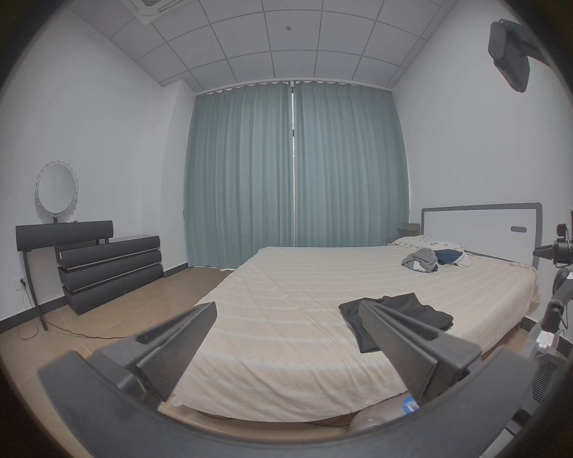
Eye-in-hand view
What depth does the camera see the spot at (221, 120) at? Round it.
Around 2.0 meters.
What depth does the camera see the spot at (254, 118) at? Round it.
Around 1.9 meters.
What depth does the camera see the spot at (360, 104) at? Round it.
Around 1.8 meters.
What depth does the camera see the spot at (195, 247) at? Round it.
Around 2.1 meters.
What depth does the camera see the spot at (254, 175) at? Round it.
Around 2.0 meters.
